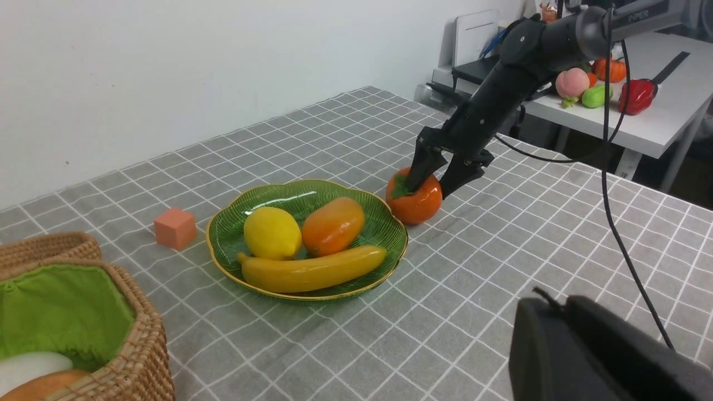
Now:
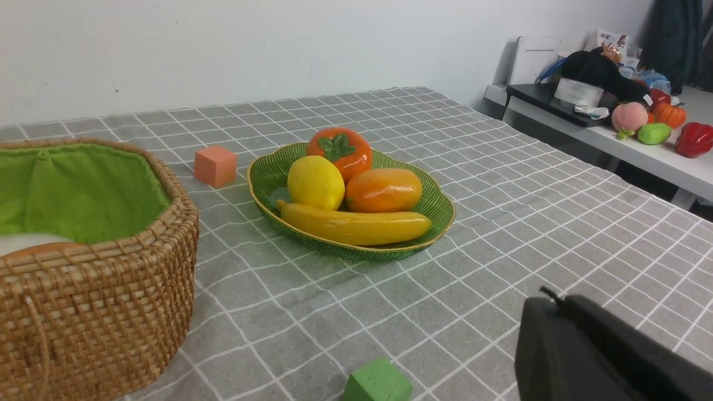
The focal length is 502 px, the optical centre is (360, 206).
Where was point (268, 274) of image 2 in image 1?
[240, 337]
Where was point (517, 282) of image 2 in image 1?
[471, 294]
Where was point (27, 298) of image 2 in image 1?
out of view
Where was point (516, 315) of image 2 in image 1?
[472, 330]
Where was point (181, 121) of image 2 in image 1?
[136, 180]
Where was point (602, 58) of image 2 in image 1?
[541, 25]
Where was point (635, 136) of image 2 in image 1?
[579, 101]
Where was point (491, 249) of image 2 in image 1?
[446, 262]
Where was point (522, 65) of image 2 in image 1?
[464, 44]
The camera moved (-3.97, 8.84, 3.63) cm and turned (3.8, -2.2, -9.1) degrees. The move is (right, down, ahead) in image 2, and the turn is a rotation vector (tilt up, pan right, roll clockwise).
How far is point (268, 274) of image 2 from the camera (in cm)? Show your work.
Match in image 1: (240, 337)
Lens distortion: small
With the camera's turn undone = (240, 337) rotated by (-3.8, 2.2, 9.1) degrees = (236, 352)
Parallax in y = 352 - 274 = 78 px
Pixels from centre = 352 - 206 = 146 px
Depth = (focal length * move down - pixels from centre * move ahead) / parallax = (502 * 8.84 - 146 * 3.63) / 78 = (4437.68 - 529.98) / 78 = 3907.7 / 78 = 50.1 cm
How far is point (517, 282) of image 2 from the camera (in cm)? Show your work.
Match in image 1: (471, 294)
Lens distortion: small
With the camera's turn undone = (471, 294) rotated by (-3.8, 2.2, 9.1) degrees = (475, 348)
Parallax in y = 348 - 282 = 66 px
Pixels from centre = 348 - 206 = 142 px
Depth = (focal length * move down - pixels from centre * move ahead) / parallax = (502 * 8.84 - 142 * 3.63) / 66 = (4437.68 - 515.46) / 66 = 3922.22 / 66 = 59.4 cm
